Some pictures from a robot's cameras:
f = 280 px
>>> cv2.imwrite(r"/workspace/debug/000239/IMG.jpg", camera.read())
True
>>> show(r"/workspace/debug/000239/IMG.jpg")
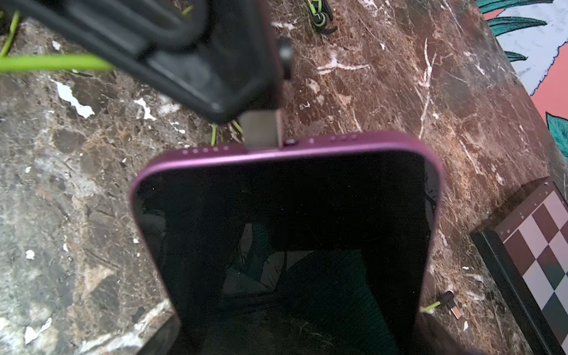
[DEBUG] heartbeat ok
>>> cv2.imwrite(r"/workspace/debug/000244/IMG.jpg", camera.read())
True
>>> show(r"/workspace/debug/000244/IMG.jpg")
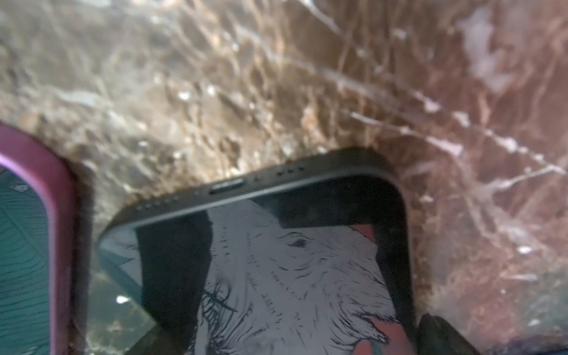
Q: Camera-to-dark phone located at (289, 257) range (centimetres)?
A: 6.8 cm
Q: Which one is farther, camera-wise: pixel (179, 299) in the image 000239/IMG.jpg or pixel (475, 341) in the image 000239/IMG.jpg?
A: Pixel (475, 341) in the image 000239/IMG.jpg
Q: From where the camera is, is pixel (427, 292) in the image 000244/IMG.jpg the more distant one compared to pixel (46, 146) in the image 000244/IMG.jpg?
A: Yes
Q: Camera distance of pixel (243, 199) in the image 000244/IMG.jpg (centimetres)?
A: 5.9 cm
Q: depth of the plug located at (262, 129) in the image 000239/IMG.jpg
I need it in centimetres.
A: 5.5 cm
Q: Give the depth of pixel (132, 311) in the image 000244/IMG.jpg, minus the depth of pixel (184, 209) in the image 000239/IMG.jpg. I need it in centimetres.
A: 3.0 cm
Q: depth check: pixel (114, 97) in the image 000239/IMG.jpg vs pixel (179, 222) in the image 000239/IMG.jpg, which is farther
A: Pixel (114, 97) in the image 000239/IMG.jpg
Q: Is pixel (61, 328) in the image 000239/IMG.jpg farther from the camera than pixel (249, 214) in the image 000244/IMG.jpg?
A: Yes
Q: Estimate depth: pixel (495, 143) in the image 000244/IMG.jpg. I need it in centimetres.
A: 5.5 cm
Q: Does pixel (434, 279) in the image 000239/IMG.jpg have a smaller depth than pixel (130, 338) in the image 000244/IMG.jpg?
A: No
